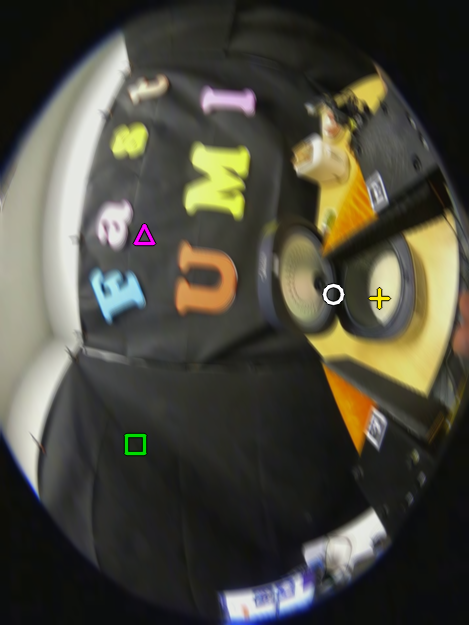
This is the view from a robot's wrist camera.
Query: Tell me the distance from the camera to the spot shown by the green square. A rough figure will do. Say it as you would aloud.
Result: twenty-three inches
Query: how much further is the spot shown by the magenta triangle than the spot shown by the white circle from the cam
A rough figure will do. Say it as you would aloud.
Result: sixteen inches
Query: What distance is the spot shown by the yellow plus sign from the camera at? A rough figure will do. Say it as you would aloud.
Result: fourteen inches
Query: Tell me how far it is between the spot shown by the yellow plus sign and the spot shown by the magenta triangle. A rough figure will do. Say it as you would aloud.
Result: thirty-nine inches
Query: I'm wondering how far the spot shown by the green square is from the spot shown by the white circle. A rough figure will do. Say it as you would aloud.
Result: thirty-four inches
